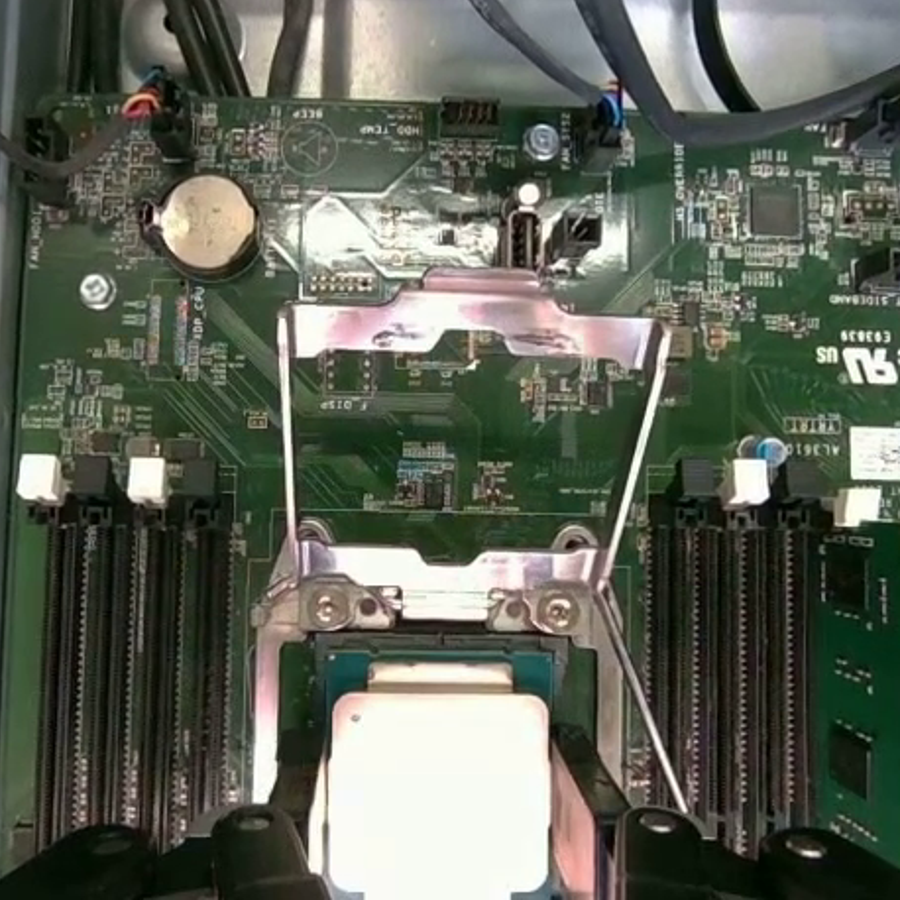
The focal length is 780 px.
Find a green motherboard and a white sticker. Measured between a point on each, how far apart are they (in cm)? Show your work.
Green motherboard: pixel (820, 360), depth ≈ 16.8 cm
White sticker: pixel (877, 449), depth ≈ 16.7 cm
Gap in the image plane ≈ 2.3 cm
Depth gap = 16.8 − 16.7 = 0.1 cm
Distance = √(gap in the image plane² + depth gap²) = √(2.3² + 0.1²) = 2.3 cm
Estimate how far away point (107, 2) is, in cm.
18.4
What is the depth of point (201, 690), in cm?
15.8
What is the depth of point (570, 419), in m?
0.17
